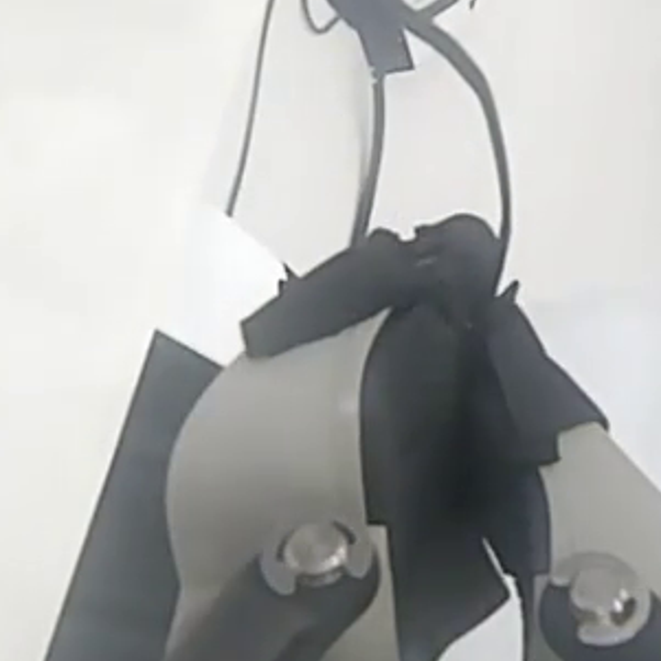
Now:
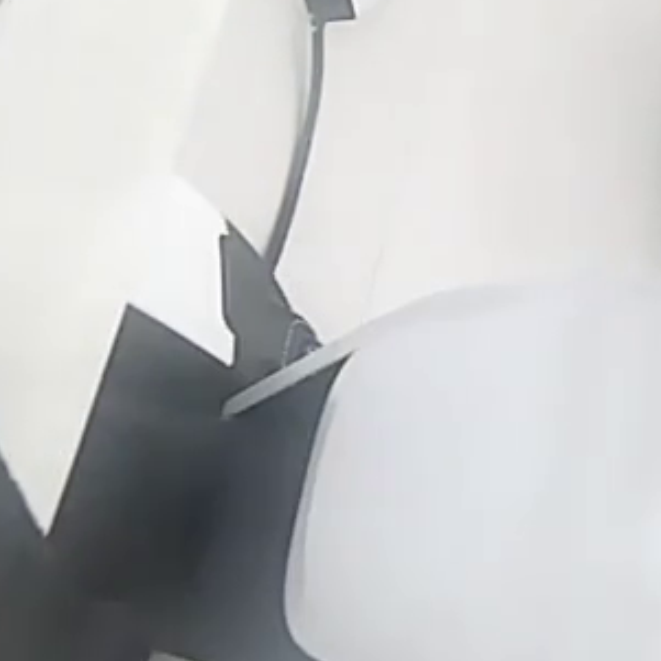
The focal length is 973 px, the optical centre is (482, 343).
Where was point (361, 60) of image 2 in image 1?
[421, 108]
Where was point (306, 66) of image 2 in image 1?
[367, 116]
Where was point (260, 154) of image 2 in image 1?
[324, 200]
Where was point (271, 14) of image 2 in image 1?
[330, 68]
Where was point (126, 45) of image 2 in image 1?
[145, 94]
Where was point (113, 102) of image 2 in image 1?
[134, 148]
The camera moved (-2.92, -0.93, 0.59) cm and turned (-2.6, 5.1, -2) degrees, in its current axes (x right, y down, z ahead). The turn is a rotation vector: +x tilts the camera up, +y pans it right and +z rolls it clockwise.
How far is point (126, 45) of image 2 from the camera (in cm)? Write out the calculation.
In image 1: (145, 94)
Lens distortion: small
Corrected for the turn = (145, 94) rotated by (2.6, -5.1, 2) degrees = (50, 23)
Disparity in x = 50 − 126 = -76 px
Pixels from centre = 50 − 482 = -432 px
Depth = (focal length × move right − pixels from centre × move ahead) / disparity = (973 × (-2.92) − (-432) × 0.59) / (-76) = (-2841.16 − (-254.88)) / (-76) = -2586.28 / (-76) = 34.0 cm
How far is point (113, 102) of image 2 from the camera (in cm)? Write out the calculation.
In image 1: (134, 148)
Lens distortion: small
Corrected for the turn = (134, 148) rotated by (2.6, -5.1, 2) degrees = (37, 79)
Disparity in x = 37 − 113 = -76 px
Pixels from centre = 37 − 482 = -445 px
Depth = (focal length × move right − pixels from centre × move ahead) / disparity = (973 × (-2.92) − (-445) × 0.59) / (-76) = (-2841.16 − (-262.55)) / (-76) = -2578.61 / (-76) = 33.9 cm
